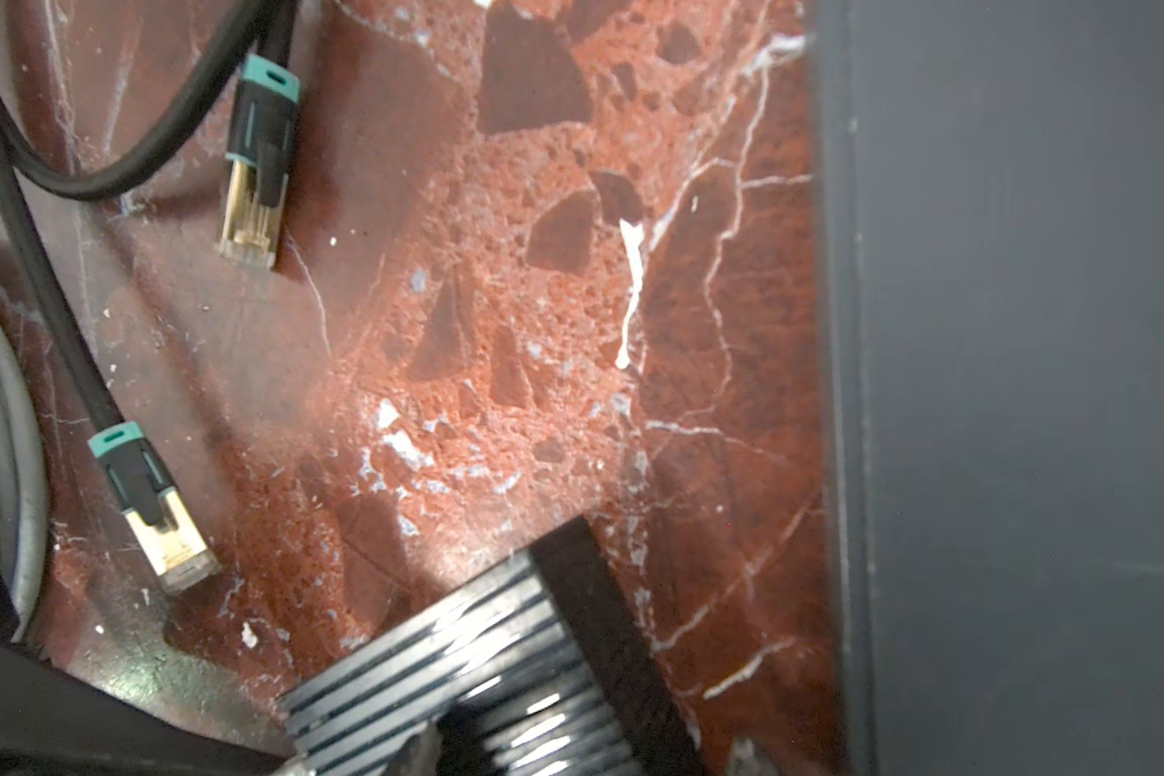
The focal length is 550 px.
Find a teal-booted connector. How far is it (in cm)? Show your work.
Location: (153, 508)
Edges: (109, 427), (195, 583)
Apparent span = √((195 - 109)² + (583 - 427)²) = 178 px
True span ≈ 4.5 cm
Depth = focal length · true span / apparent span = 550 · 4.5 / 178 = 13.9 cm
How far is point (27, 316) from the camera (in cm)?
17.9
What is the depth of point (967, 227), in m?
0.07
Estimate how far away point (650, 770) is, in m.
0.09
